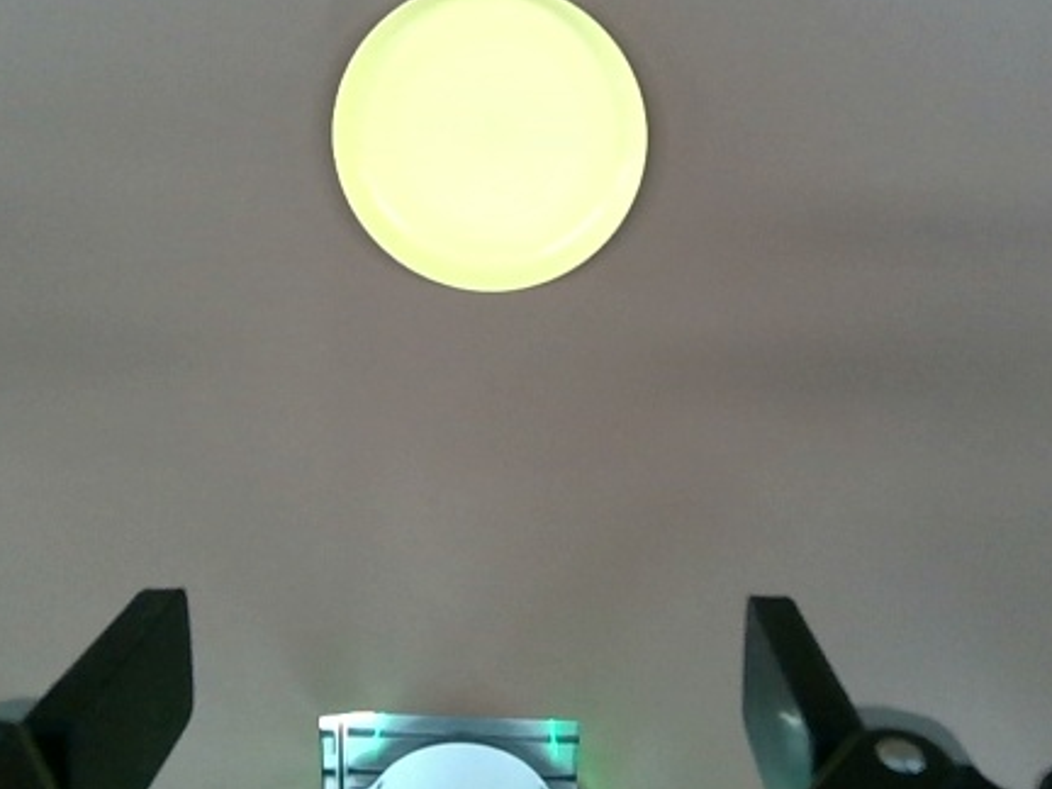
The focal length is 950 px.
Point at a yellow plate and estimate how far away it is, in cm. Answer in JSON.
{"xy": [488, 113], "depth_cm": 56.2}
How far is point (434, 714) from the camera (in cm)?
70.1
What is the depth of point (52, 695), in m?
0.118
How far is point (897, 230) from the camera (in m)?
0.589
